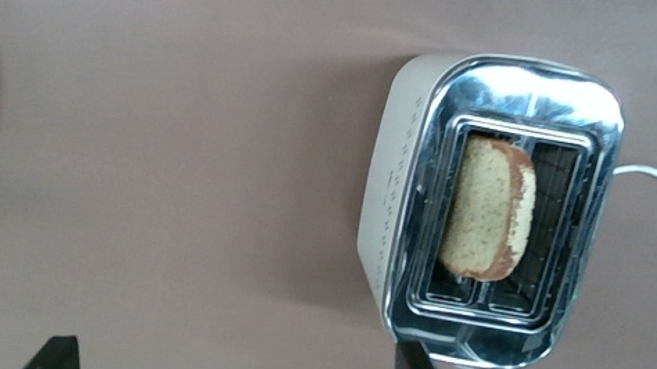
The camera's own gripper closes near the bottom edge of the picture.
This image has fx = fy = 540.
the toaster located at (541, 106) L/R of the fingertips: right
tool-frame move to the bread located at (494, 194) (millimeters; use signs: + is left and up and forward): [-167, 7, 219]
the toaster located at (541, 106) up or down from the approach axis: up
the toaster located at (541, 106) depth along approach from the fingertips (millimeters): 237
